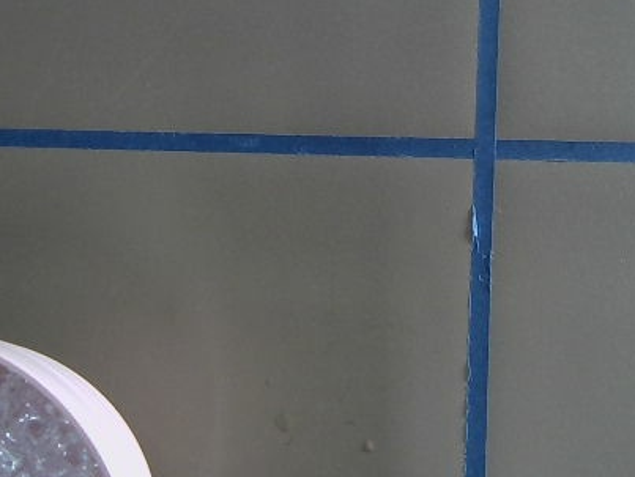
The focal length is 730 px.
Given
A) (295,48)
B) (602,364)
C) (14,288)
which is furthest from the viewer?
(14,288)

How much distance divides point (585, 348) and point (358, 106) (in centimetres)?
16.6

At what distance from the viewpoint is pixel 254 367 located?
0.383m

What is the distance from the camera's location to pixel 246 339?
0.384m

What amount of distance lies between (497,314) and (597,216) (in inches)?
2.74

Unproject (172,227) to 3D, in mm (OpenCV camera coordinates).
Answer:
(-76, -6, 391)

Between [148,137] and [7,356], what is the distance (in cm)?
14.0

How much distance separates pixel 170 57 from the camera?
1.280ft

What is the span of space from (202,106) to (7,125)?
11.0cm

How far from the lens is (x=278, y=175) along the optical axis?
1.249 ft

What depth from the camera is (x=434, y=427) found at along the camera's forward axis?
36.7 centimetres

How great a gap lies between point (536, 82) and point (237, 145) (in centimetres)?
15.8

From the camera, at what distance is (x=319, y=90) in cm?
37.6

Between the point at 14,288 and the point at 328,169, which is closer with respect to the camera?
the point at 328,169

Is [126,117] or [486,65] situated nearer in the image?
[486,65]

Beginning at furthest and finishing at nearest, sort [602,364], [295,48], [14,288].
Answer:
[14,288]
[295,48]
[602,364]

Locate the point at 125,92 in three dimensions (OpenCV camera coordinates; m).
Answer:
(-0.103, -0.079, 0.395)

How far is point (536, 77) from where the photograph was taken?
35.7cm

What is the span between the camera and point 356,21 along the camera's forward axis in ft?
1.222

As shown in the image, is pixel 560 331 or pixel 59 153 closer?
pixel 560 331

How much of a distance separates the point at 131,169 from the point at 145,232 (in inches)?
1.36

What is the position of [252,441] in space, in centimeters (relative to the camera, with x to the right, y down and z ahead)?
(-3.2, 10.3, 38.3)

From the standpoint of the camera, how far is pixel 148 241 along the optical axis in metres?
0.393
